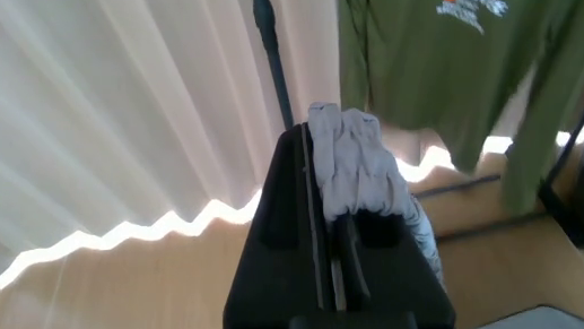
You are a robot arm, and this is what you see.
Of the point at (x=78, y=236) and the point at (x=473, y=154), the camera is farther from the point at (x=78, y=236).
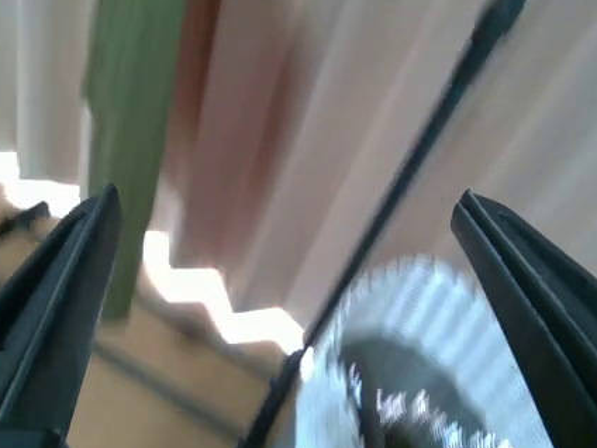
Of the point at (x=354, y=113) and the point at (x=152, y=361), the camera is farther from the point at (x=152, y=361).
